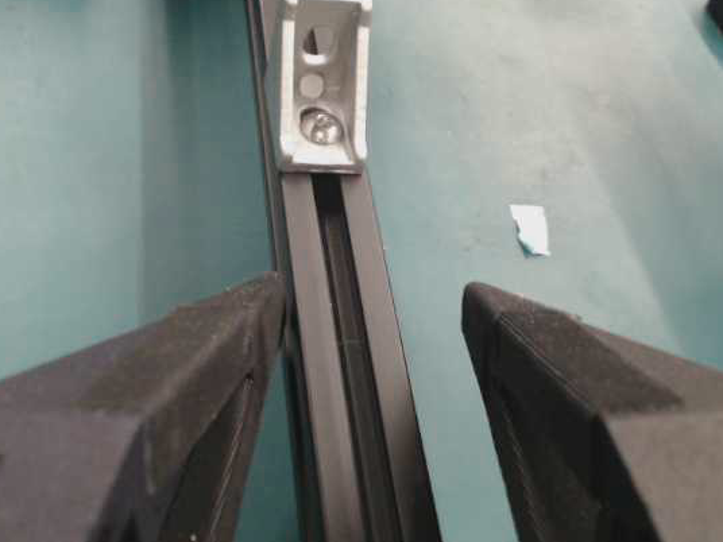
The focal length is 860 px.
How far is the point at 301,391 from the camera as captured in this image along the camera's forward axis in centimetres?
15.2

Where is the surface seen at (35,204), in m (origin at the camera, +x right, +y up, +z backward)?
(-0.078, 0.016, -0.204)

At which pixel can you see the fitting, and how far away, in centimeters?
(324, 80), 19.0 centimeters

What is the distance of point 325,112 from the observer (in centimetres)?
18.7

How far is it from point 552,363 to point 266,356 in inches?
2.30

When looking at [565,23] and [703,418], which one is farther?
[565,23]

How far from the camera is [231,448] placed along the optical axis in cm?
13.5

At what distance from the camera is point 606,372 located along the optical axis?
0.11 metres

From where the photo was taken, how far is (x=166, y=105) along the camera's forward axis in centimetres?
23.4

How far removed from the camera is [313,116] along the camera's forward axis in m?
0.18

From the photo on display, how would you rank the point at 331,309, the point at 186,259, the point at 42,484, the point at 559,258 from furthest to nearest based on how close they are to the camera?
the point at 559,258
the point at 186,259
the point at 331,309
the point at 42,484

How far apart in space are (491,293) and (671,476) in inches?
2.62

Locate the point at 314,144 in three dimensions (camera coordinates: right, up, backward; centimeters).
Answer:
(-1.0, 2.7, -18.1)

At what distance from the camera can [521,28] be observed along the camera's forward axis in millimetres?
297

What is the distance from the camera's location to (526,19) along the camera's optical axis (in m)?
0.30

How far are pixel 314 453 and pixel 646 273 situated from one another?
134 millimetres

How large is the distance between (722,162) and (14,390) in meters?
0.24
